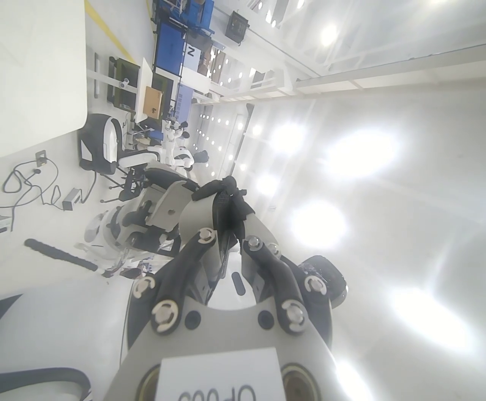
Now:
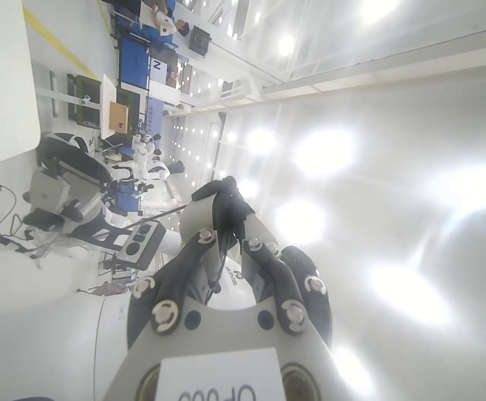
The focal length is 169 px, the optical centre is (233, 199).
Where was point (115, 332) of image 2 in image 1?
hidden
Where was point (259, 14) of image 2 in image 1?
[303, 0]
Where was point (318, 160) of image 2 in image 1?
[348, 164]
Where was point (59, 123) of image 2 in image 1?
[98, 104]
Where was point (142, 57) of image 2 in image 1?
[178, 42]
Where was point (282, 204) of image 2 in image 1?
[301, 205]
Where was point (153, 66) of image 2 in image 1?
[187, 52]
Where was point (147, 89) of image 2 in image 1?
[179, 76]
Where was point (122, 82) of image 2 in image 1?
[157, 68]
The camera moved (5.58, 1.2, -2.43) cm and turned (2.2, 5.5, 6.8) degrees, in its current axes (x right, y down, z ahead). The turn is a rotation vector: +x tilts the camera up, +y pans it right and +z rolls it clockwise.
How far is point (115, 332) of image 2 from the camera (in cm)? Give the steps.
In image 1: hidden, so can't triangulate
Depth ≈ 36.4 cm
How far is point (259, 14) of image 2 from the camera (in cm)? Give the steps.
In image 1: (303, 0)
Lens distortion: small
Corrected for the turn = (303, 0) rotated by (-2.2, -5.5, -6.8) degrees = (261, 14)
Parallax in x = 261 - 259 = 2 px, too small to triangulate
Depth ≈ 548.4 cm
